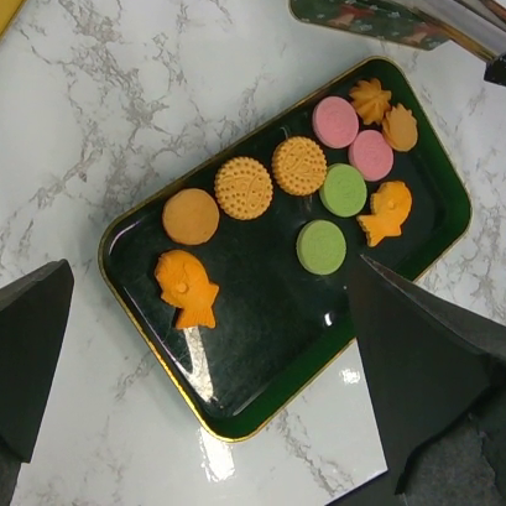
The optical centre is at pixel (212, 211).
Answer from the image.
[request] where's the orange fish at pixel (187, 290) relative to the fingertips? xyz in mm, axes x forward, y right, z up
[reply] [189, -16, -37]
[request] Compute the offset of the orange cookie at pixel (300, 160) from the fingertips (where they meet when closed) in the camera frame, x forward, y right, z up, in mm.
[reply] [239, 72, 59]
